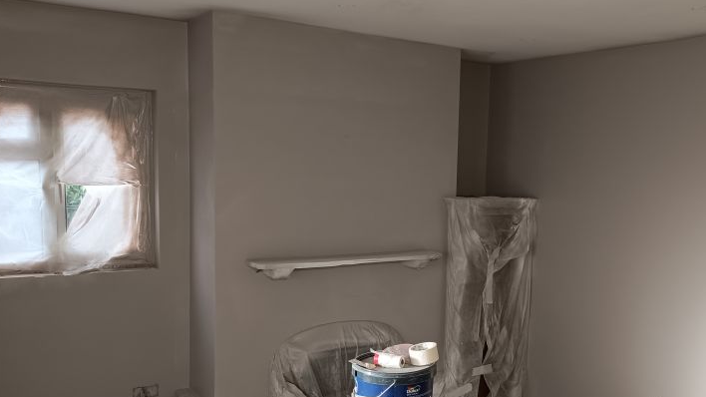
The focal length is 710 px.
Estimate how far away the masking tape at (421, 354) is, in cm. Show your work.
Edge pixels: (408, 354), (438, 354)
Physical span ~ 10.7 cm
Span in the image = 438 - 408 = 30 px
Depth = focal length * physical span / span in the image = 710 * 10.7 / 30 = 253.2 cm
